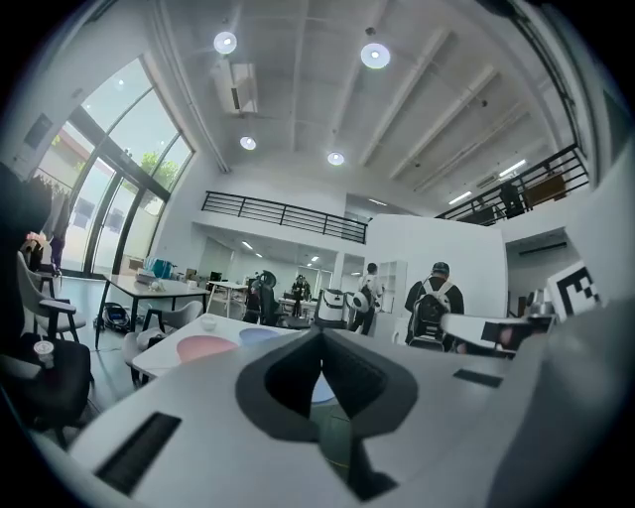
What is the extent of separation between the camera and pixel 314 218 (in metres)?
5.257

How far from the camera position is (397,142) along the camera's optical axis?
4.334 metres

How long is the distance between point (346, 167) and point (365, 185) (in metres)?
1.117

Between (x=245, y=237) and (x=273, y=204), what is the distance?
5.837 ft

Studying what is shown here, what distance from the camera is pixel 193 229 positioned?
454.7 centimetres

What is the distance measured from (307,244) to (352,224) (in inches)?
85.94

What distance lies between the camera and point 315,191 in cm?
548.1

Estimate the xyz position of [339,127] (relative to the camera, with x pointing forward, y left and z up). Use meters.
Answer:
(4.071, -0.732, 4.313)

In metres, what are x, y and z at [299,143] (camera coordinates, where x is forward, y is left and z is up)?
(5.053, 0.740, 4.449)

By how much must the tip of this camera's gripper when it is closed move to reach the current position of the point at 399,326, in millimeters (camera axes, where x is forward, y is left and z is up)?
(2074, -1352, -1135)

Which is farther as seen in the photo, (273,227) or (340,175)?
(340,175)

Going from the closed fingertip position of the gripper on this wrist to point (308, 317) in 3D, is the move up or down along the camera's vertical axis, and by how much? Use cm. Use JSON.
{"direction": "down", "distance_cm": 191.7}

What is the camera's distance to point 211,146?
3.707 m

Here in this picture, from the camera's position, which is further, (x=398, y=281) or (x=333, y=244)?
(x=333, y=244)

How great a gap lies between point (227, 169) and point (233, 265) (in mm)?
5260

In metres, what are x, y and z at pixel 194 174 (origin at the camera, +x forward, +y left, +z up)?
(3.795, 4.116, 2.750)

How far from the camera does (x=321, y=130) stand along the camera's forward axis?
437.4cm

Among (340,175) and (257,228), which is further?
(340,175)

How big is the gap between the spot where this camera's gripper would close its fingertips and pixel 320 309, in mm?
4124

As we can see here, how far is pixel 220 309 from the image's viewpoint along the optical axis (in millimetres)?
3274

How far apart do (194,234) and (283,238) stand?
348.3 centimetres

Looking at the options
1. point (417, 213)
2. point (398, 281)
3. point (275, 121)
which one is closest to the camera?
point (398, 281)

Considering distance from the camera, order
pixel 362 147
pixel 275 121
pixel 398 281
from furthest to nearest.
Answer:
pixel 362 147 → pixel 275 121 → pixel 398 281

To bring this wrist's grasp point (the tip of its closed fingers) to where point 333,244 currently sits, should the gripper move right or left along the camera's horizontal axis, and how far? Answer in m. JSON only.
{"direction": "right", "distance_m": 0.531}

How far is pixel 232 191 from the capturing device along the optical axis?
499.7 cm

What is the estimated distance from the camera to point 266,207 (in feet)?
16.553

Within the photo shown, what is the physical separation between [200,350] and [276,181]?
5979mm
